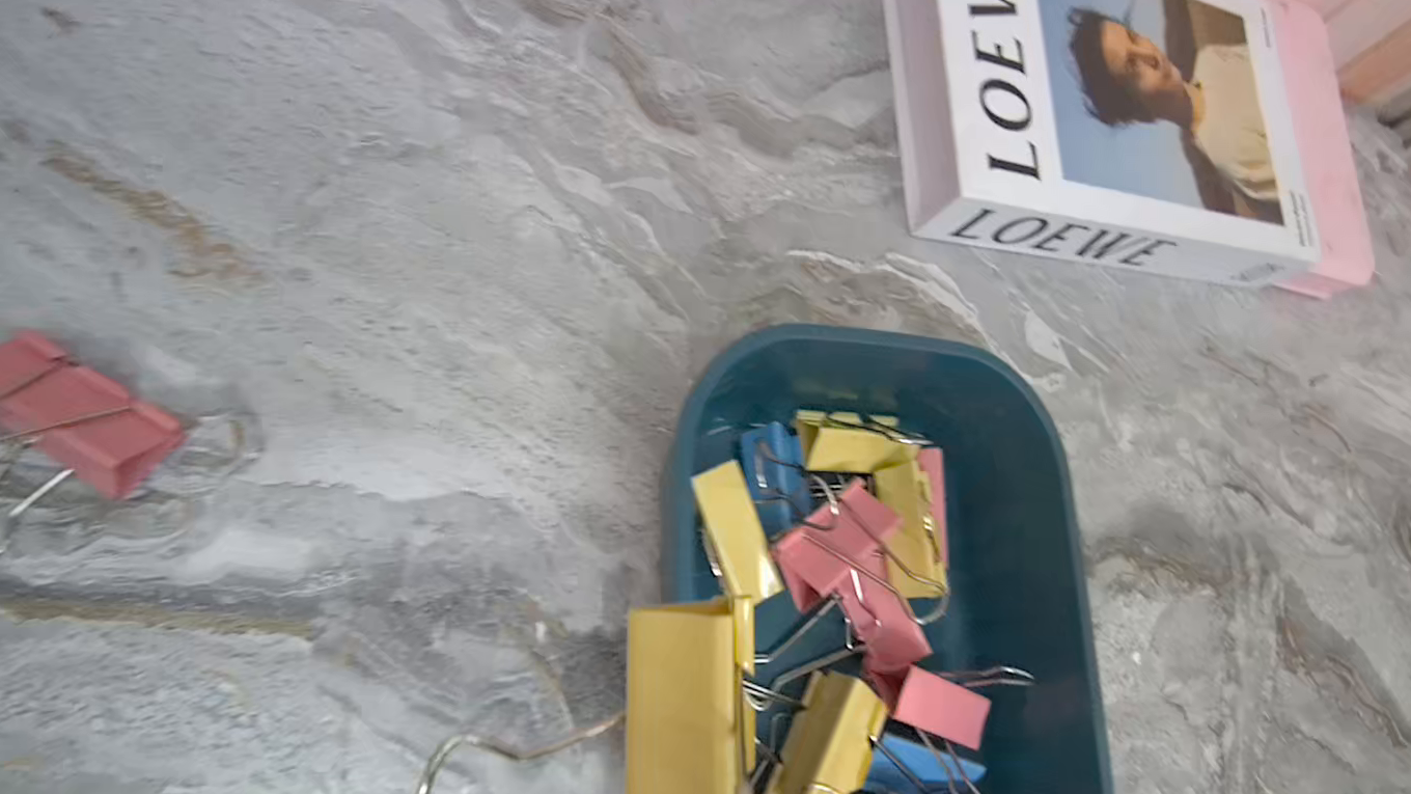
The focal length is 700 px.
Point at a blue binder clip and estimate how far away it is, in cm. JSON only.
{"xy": [770, 447], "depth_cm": 28.9}
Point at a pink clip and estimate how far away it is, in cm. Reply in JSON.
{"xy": [23, 383], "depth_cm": 20.1}
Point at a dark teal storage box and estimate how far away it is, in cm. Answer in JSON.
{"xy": [1019, 617], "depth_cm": 28.6}
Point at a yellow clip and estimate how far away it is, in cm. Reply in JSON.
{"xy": [687, 694], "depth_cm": 11.6}
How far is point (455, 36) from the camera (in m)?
0.29
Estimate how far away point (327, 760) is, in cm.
22.4
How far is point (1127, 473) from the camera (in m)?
0.38
